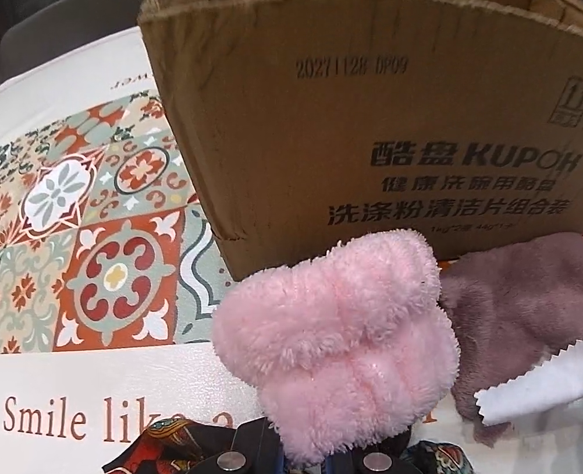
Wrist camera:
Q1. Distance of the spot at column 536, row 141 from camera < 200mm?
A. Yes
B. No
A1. A.

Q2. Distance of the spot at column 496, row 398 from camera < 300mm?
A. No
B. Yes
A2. B.

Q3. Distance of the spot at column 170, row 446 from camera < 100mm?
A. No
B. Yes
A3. A.

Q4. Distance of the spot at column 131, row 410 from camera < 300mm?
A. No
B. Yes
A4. B.

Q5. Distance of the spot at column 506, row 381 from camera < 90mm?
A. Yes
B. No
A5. B.

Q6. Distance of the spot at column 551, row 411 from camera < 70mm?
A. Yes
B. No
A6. B.

